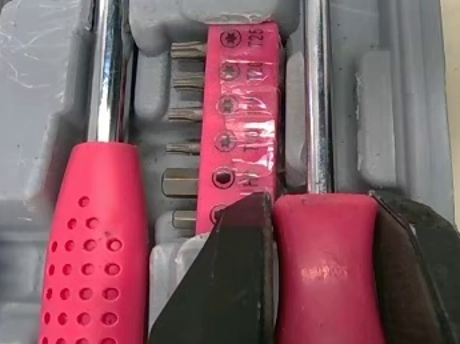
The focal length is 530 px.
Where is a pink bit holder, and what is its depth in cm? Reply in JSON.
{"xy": [240, 111], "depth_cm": 10.9}
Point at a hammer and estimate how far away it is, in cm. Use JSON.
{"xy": [102, 239], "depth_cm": 10.3}
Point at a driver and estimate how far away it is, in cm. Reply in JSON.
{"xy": [314, 38], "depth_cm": 11.3}
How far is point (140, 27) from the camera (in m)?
0.117
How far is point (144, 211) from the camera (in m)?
0.110
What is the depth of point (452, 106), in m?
0.124
